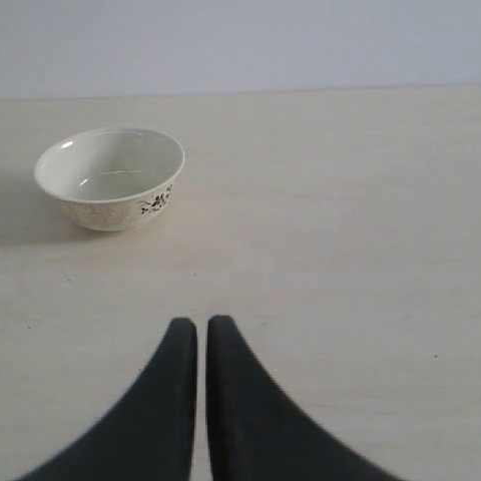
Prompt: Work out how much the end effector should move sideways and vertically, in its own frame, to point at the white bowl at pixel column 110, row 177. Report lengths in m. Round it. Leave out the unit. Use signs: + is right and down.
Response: -0.08, 0.05

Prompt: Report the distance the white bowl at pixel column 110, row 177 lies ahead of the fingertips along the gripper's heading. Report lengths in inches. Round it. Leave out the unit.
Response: 14

